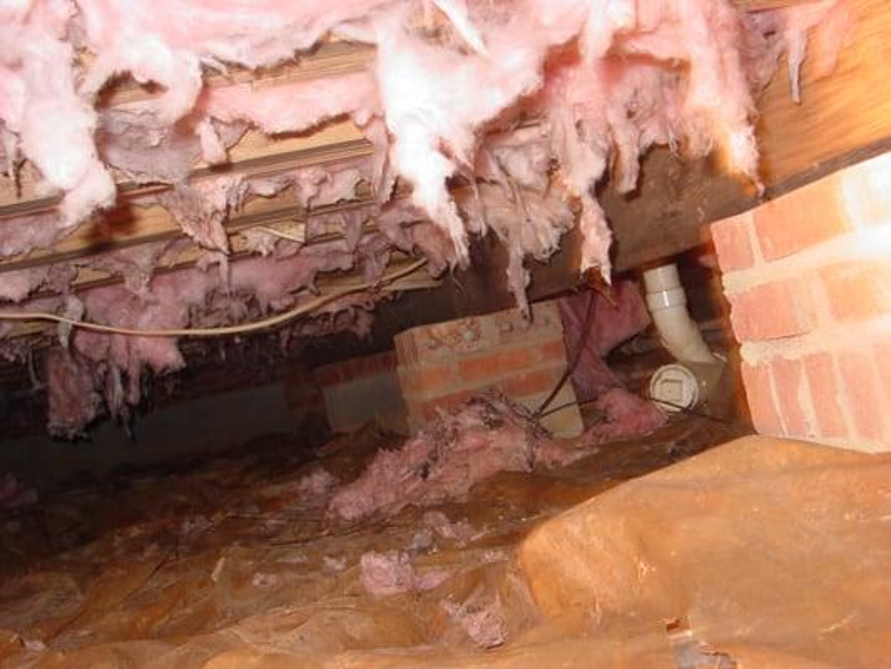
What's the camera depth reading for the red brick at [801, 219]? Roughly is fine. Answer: about 1.4 m
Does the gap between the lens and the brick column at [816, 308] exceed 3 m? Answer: no
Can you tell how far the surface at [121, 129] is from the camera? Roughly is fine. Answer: about 1.4 m
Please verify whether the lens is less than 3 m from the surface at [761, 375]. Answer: yes
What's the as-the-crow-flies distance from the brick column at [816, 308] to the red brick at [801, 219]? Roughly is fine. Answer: about 0.1 m
